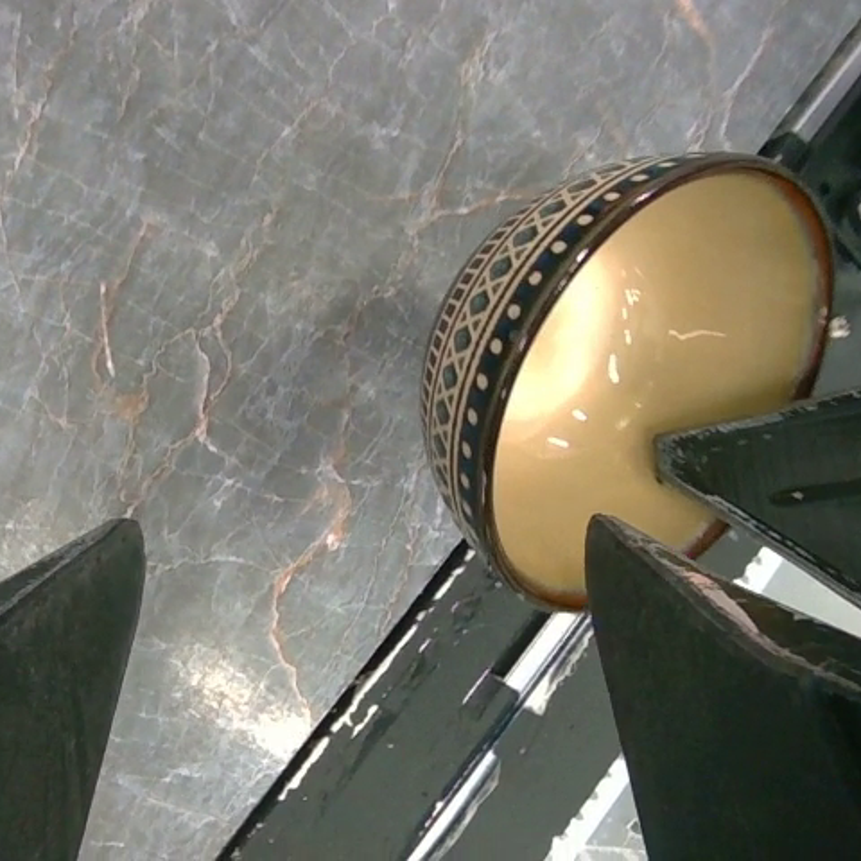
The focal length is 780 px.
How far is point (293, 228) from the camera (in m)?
0.297
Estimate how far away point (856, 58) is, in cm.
36.0
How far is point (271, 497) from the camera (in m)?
0.299
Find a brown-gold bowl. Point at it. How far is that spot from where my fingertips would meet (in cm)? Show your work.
Where the fingertips would meet: at (360, 529), depth: about 14.9 cm
Brown-gold bowl: at (630, 327), depth: about 21.1 cm
Ahead = object depth - fingertip depth = 21.1 - 14.9 = 6.2 cm
Right of the fingertips: about 7.3 cm
Down from the fingertips: about -4.7 cm
Straight-line distance = sqrt(ahead^2 + right^2 + down^2) = sqrt(6.2^2 + 7.3^2 + (-4.7)^2) = 10.7 cm
